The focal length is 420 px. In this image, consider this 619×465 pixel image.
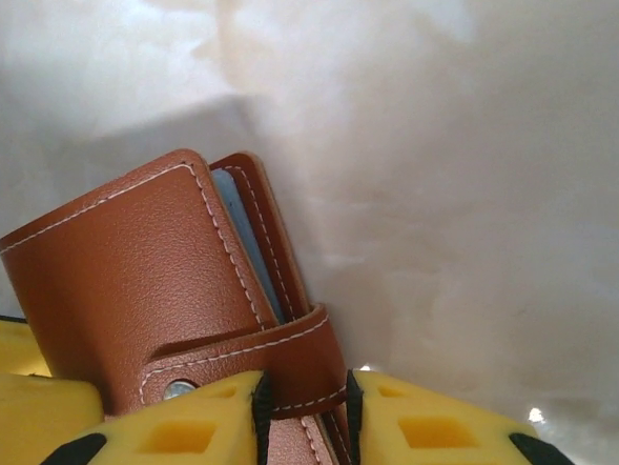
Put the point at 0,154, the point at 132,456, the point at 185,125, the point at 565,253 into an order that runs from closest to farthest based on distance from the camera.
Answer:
the point at 132,456 → the point at 565,253 → the point at 185,125 → the point at 0,154

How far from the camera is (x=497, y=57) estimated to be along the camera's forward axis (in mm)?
77

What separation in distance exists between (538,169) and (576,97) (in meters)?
0.014

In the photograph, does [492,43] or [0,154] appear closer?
[492,43]

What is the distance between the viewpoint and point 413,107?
0.278ft

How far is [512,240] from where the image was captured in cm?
8.3

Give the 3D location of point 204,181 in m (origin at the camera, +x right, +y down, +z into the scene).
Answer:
(-0.022, -0.011, 0.088)

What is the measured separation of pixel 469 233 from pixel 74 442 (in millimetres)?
79

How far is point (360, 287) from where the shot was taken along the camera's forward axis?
9.7cm

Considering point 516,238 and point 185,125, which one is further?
point 185,125

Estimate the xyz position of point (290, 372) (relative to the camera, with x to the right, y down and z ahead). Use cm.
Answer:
(-0.4, 3.0, 8.9)

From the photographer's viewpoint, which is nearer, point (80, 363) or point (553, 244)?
point (553, 244)

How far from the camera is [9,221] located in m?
0.141

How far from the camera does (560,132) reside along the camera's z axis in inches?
2.99

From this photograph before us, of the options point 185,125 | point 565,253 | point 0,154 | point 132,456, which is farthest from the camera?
point 0,154

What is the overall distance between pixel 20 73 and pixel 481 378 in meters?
0.154

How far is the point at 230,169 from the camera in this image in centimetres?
9.7

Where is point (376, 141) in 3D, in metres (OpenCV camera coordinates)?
(0.014, -0.019, 0.089)

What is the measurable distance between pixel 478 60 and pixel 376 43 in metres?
0.020

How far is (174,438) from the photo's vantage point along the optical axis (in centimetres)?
7.0

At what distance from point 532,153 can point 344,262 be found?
0.045 meters

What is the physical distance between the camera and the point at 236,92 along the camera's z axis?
0.099 m
